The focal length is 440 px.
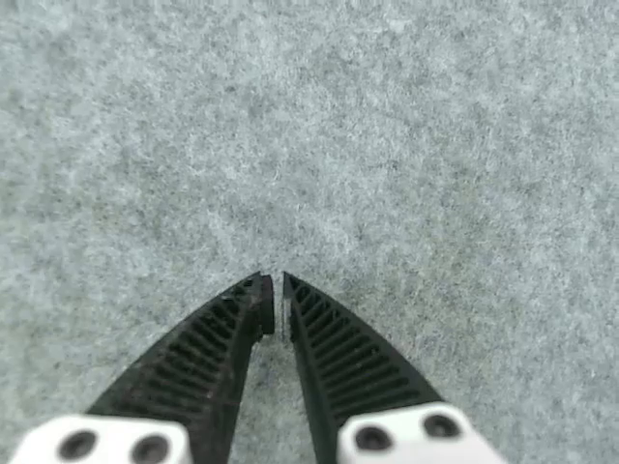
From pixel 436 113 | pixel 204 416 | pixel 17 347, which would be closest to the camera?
pixel 204 416

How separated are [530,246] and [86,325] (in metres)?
0.157

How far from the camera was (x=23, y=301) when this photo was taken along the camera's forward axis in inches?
5.04

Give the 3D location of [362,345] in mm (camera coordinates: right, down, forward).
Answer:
(13, 27, 100)

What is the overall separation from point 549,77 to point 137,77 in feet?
0.515

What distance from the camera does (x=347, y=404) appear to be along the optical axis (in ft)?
0.276

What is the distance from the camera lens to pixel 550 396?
16.7cm

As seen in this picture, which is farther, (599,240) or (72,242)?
(599,240)

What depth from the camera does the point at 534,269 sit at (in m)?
0.168

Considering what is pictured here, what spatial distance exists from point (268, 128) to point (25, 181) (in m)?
0.075

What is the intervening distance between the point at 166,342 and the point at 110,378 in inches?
1.98

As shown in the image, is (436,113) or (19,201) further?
(436,113)

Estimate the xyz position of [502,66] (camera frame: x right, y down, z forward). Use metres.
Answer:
(0.077, -0.063, 0.173)

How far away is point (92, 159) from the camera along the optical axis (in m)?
0.136

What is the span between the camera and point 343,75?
15.7 cm

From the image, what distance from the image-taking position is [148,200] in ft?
0.454

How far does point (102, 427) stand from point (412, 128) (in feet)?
0.441

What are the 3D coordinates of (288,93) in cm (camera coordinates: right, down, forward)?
(-0.5, -4.6, 15.2)

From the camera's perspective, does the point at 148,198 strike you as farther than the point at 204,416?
Yes

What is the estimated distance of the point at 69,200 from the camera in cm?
13.3

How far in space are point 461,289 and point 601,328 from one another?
64 millimetres

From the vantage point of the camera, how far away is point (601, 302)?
0.174m

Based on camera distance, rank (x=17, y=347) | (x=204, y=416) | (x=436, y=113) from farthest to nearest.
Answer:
(x=436, y=113) > (x=17, y=347) > (x=204, y=416)
